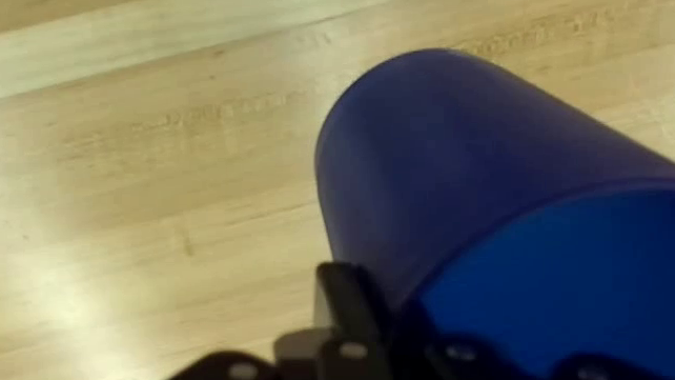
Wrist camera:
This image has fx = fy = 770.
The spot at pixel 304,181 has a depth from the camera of 0.37 metres.
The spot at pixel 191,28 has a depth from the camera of 0.32 metres.
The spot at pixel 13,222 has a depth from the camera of 0.34 metres.
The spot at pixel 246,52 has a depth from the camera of 0.33 metres.
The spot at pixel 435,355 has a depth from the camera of 0.13 metres.
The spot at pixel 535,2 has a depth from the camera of 0.35 metres.
